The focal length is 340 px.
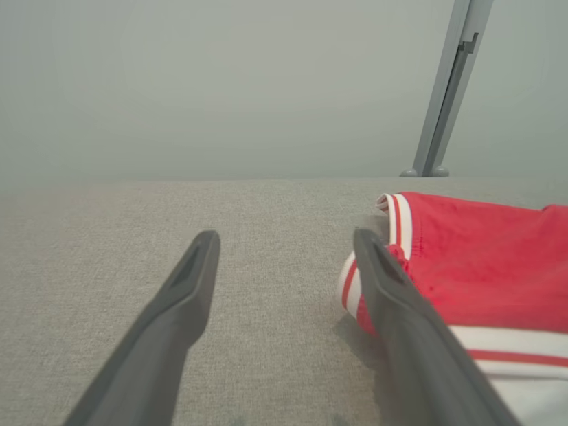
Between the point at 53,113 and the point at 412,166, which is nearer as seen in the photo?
the point at 53,113

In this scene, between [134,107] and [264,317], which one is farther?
[134,107]

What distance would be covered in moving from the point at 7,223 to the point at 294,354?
30.5cm

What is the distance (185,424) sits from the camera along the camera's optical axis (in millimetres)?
161

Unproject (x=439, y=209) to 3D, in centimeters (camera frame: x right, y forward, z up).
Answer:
(11.8, 25.2, 0.3)

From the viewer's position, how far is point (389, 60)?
592 millimetres

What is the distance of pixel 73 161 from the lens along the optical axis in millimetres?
632

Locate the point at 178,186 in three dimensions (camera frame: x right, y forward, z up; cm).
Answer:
(-11.9, 38.3, 3.0)

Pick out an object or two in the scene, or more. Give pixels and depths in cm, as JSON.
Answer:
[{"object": "grey metal post", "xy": [452, 73], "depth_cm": 62.4}]

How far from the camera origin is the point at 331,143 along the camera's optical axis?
0.667m

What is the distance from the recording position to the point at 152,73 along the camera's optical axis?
0.566 meters

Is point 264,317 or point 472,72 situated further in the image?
point 472,72

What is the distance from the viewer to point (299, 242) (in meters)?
0.279

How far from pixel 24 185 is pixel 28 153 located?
71 mm

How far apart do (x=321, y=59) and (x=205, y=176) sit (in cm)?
30.5

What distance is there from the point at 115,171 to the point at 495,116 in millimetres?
766

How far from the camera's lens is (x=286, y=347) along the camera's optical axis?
19.6 cm

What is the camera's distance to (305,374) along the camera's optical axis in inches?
7.17
